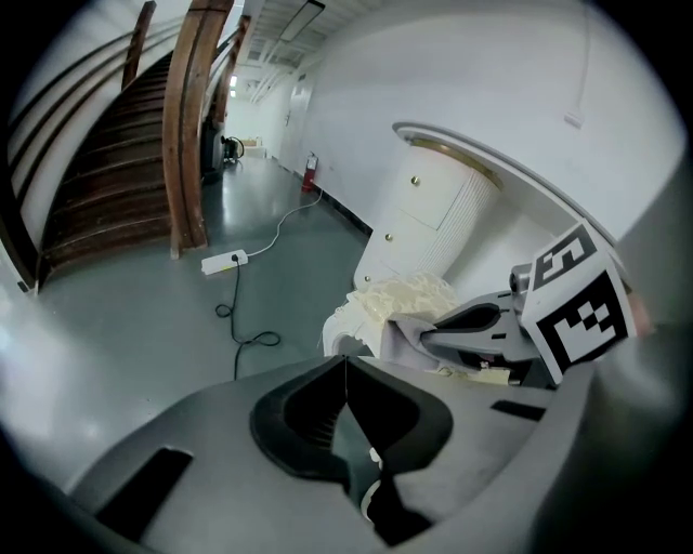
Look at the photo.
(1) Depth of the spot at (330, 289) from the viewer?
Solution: 83.4 centimeters.
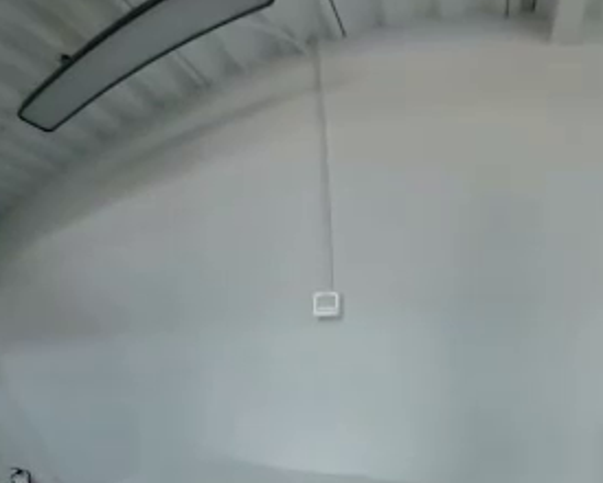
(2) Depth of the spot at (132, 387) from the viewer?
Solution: 129.7 centimeters.
